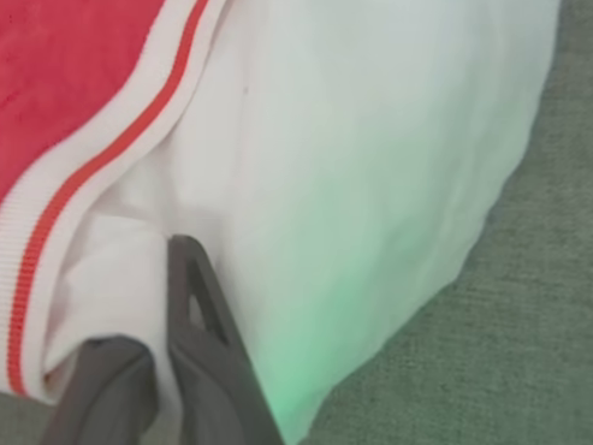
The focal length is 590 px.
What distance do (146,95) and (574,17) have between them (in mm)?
97

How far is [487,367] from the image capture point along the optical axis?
144 millimetres

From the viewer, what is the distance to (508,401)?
5.60 inches

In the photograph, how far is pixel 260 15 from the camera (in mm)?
128

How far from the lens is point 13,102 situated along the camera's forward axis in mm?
142

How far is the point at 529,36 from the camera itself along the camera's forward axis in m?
0.126

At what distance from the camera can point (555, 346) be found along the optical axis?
0.461 ft

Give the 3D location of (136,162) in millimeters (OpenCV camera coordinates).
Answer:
(-33, -12, 119)

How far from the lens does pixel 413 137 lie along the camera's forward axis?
117mm

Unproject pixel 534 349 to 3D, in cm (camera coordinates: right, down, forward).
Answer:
(4.8, 2.6, 14.2)

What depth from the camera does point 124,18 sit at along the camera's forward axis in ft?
0.487

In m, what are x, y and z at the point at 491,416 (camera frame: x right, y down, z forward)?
(0.039, 0.040, 0.143)

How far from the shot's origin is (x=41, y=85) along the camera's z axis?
0.146 meters
